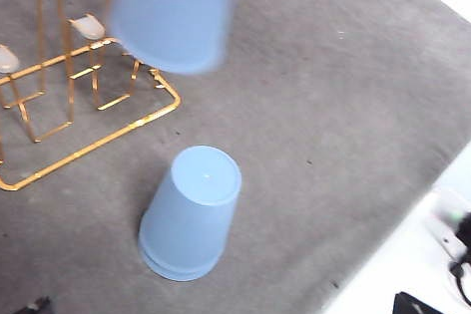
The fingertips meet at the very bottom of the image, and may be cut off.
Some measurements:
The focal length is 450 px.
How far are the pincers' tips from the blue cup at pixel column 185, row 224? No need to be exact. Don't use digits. Two hundred fifty-one millimetres
